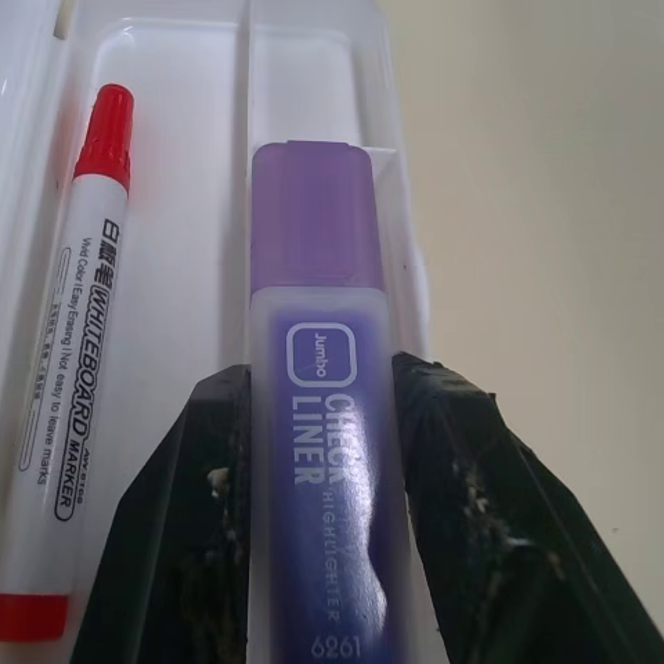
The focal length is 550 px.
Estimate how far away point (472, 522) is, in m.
0.065
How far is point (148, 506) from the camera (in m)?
0.065
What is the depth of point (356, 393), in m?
0.086
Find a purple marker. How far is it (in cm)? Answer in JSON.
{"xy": [328, 552], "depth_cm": 7.6}
